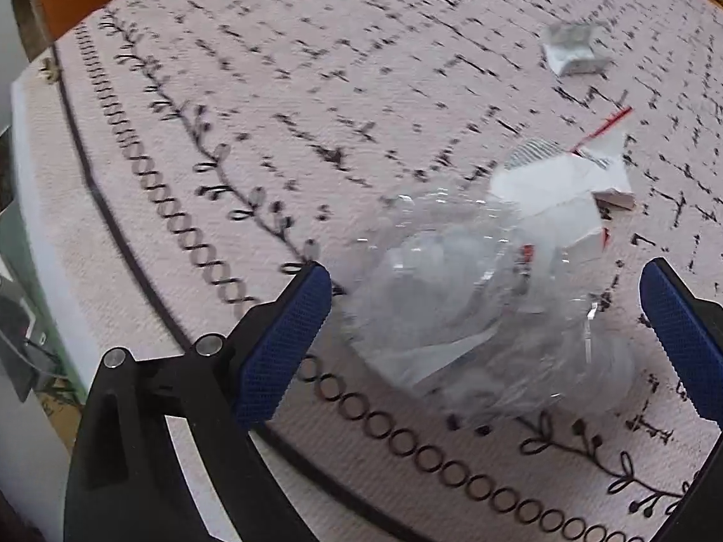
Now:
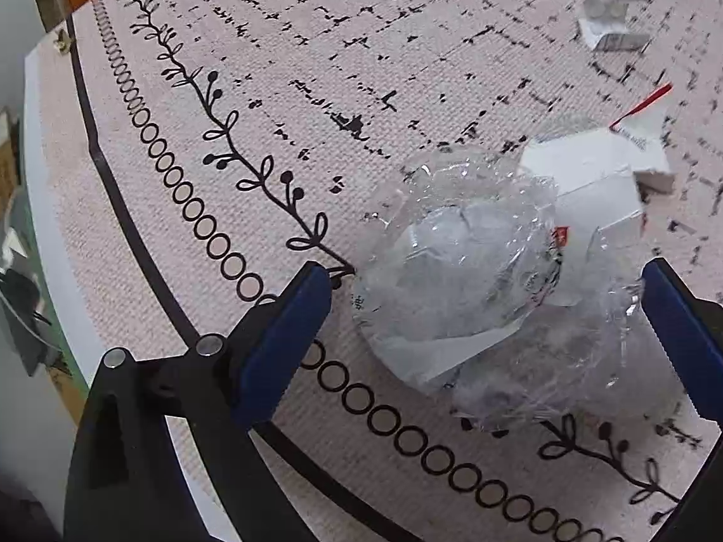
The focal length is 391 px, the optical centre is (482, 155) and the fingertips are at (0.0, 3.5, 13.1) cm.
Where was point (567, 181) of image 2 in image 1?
[532, 205]
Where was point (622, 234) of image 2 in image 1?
[584, 249]
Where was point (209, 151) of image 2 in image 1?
[201, 183]
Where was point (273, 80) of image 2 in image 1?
[257, 114]
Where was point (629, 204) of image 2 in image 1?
[590, 222]
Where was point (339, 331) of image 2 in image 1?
[334, 347]
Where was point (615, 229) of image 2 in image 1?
[577, 245]
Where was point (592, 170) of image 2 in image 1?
[555, 193]
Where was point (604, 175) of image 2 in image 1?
[566, 197]
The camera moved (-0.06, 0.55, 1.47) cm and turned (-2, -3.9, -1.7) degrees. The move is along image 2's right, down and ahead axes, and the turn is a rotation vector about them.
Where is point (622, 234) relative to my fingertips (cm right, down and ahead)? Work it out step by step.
Same point in image 1: (584, 249)
Lens distortion: too large to triangulate
Estimated depth ≈ 14.5 cm
Right of the camera ≈ 5.5 cm
Down from the camera ≈ 3.1 cm
From the fingertips = (right, down, depth) - fingertips = (5.5, 3.1, 14.5) - (0.0, 3.5, 13.1) = (5.5, -0.4, 1.4) cm
Between the fingers? no
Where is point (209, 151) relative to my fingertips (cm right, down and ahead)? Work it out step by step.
Same point in image 1: (201, 183)
Lens distortion: too large to triangulate
Estimated depth ≈ 14.0 cm
Right of the camera ≈ -11.9 cm
Down from the camera ≈ -0.2 cm
From the fingertips = (right, down, depth) - fingertips = (-11.9, -0.2, 14.0) - (0.0, 3.5, 13.1) = (-11.9, -3.7, 0.9) cm
Between the fingers? no
